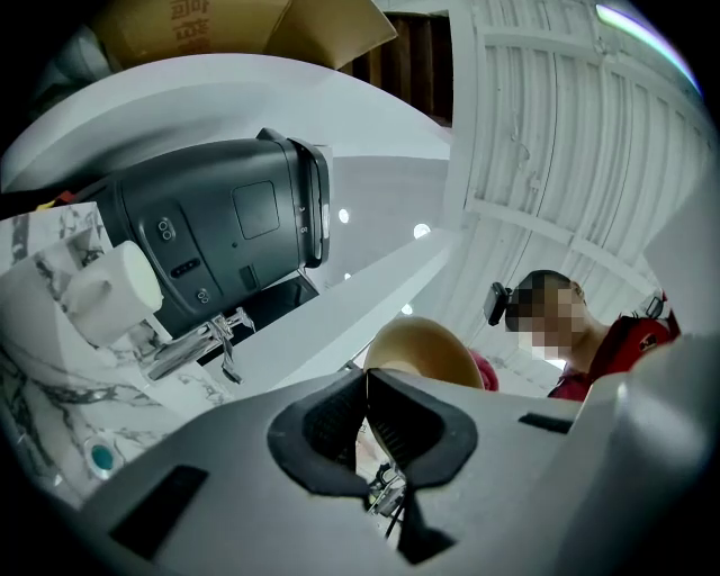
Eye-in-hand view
Between the spot at (429, 187) and the tan round bowl at pixel (423, 349), the more distant from the lens is the spot at (429, 187).
A string stretched from the tan round bowl at pixel (423, 349) to the spot at (469, 230) would measure 76.5 inches.
The spot at (372, 374) has a depth from the camera of 3.8 inches.
The range from the camera to the spot at (424, 262) is 38.5 inches.
The depth of the spot at (266, 321) is 30.1 inches.
Behind the spot at (434, 330), at a greater camera distance, sits the spot at (469, 230), by 57.6 inches.
From the viewpoint of this photo, the spot at (407, 209) is 108.2 inches away.
The distance of the spot at (407, 209) from the spot at (434, 330) is about 119.1 inches.
